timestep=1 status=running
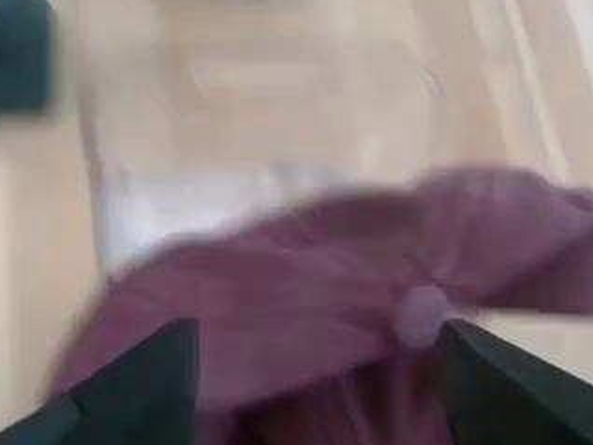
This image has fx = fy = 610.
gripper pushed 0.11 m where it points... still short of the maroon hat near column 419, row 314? nope
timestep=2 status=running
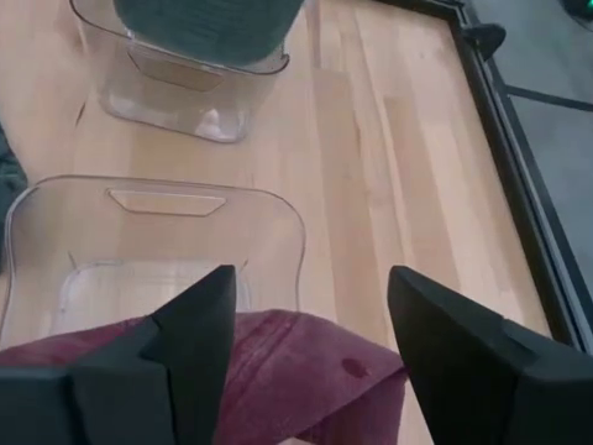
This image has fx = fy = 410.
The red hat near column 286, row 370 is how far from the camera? 0.133 m
